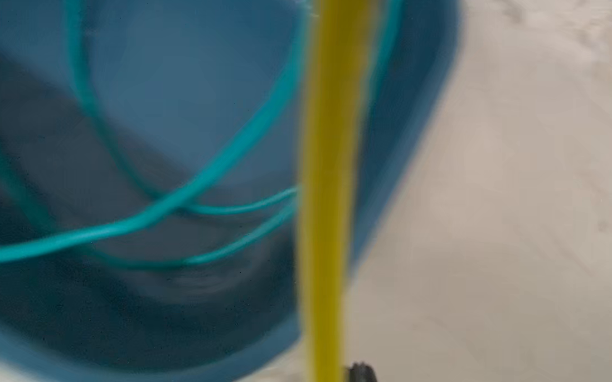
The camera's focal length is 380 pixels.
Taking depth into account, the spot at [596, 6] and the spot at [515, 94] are 0.104 m apart.
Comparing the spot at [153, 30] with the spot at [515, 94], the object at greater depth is the spot at [515, 94].
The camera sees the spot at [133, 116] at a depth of 0.157 m.
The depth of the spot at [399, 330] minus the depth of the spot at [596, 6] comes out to -0.066 m.
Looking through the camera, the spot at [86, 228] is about 0.145 m away.
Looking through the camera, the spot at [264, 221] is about 0.155 m away.
